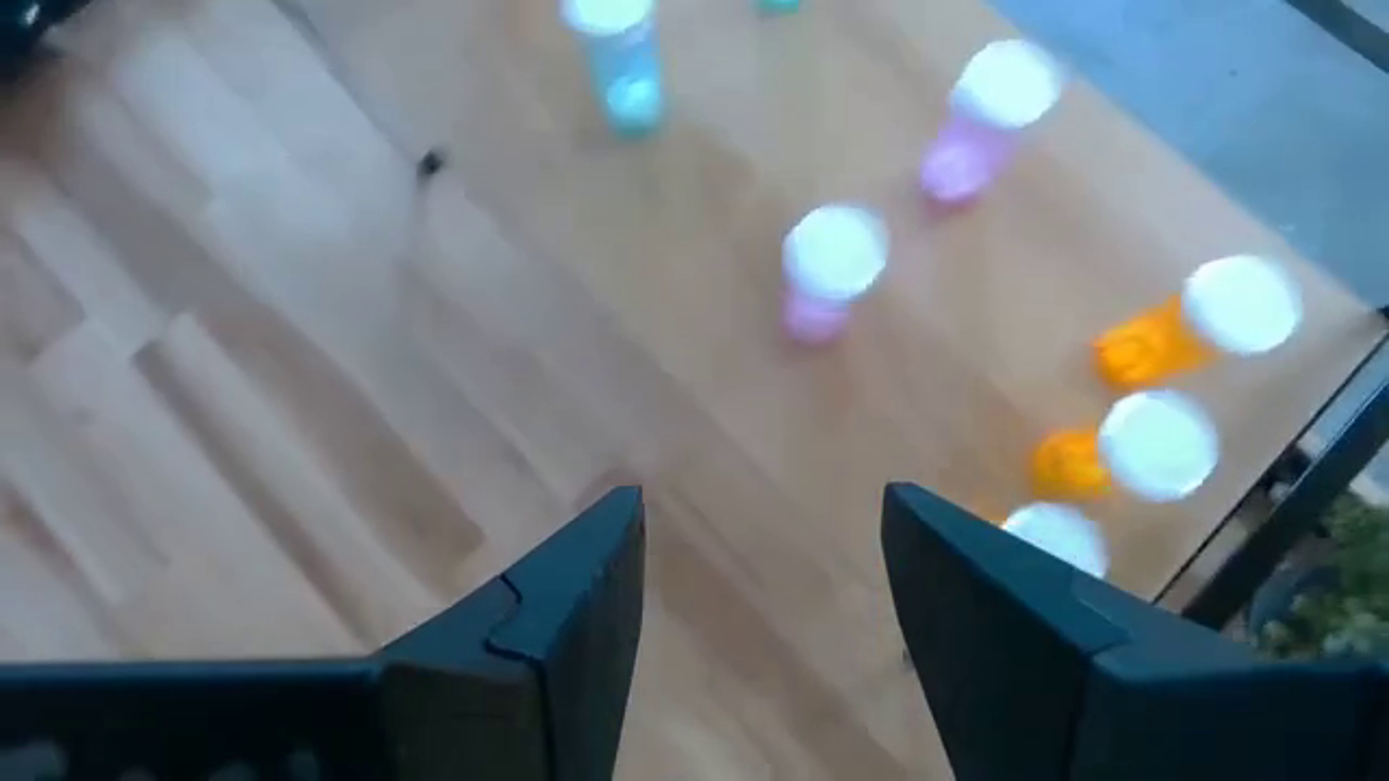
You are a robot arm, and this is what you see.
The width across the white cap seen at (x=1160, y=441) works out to 28mm.
